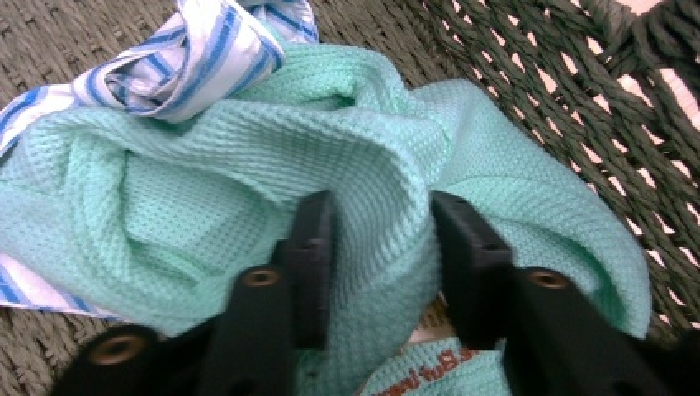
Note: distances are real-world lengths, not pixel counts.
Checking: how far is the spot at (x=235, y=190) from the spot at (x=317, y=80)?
The distance is about 4 cm.
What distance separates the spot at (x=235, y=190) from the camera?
About 10 cm.
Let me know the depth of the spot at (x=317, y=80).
Its depth is about 11 cm.
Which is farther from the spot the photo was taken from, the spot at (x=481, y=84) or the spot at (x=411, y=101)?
the spot at (x=481, y=84)
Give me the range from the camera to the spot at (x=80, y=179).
Its depth is about 10 cm.
